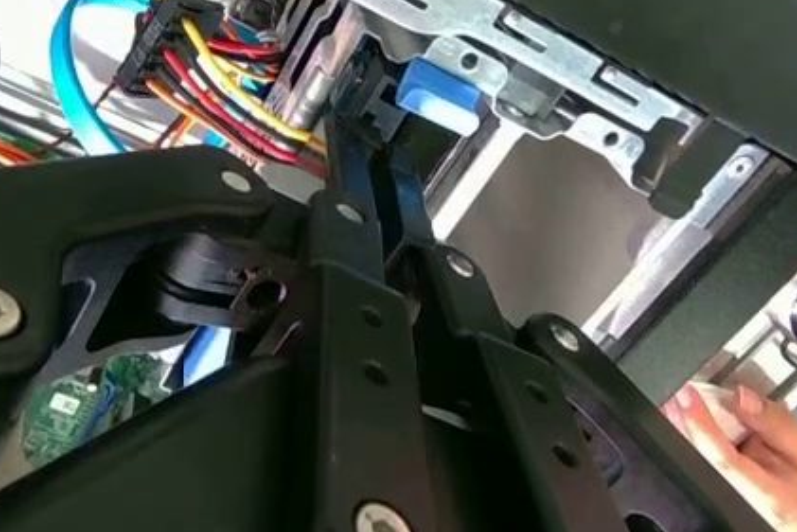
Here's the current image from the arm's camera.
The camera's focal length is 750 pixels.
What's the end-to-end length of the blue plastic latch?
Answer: 0.7 in
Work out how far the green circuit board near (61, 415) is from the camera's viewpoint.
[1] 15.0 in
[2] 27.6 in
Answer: 1
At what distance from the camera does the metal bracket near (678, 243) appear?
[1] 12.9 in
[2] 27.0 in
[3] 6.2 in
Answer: 3
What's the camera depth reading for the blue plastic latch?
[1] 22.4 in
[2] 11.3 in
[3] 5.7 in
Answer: 3
